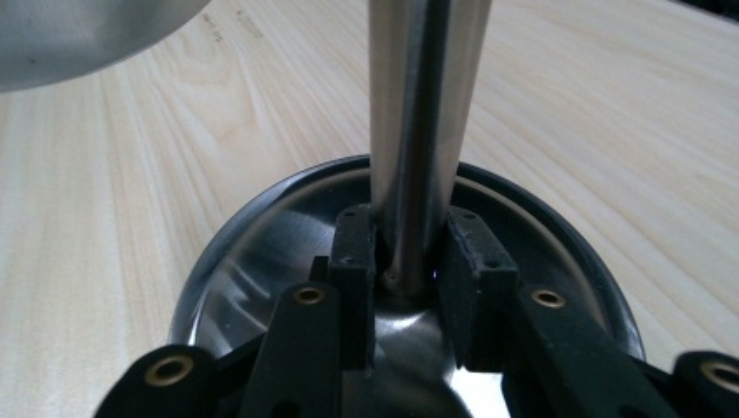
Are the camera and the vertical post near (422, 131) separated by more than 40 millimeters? Yes
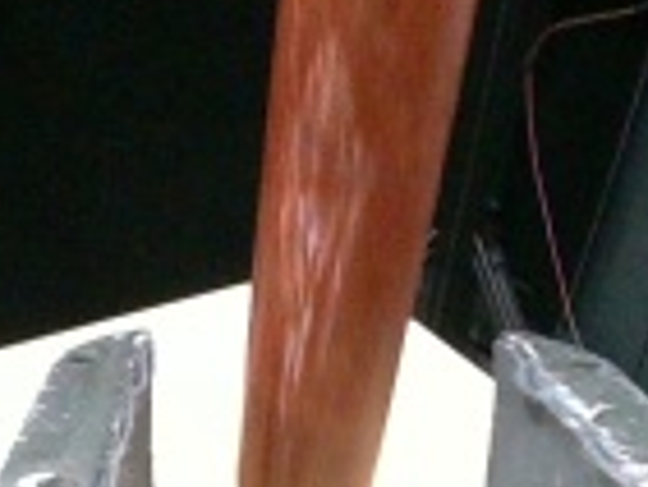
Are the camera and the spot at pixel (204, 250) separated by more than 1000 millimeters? Yes
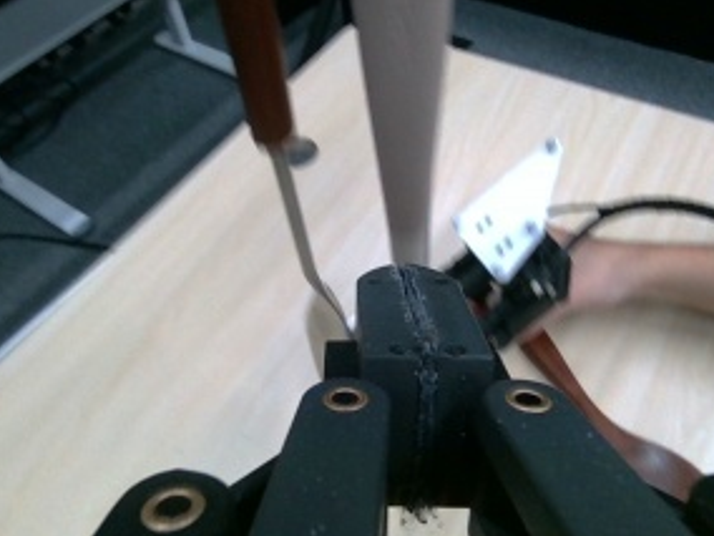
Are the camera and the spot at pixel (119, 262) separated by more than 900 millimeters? No
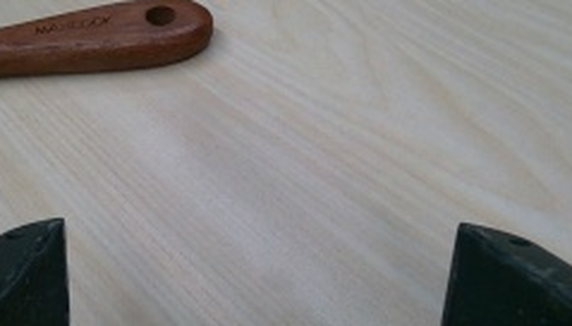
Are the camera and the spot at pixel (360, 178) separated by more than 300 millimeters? No
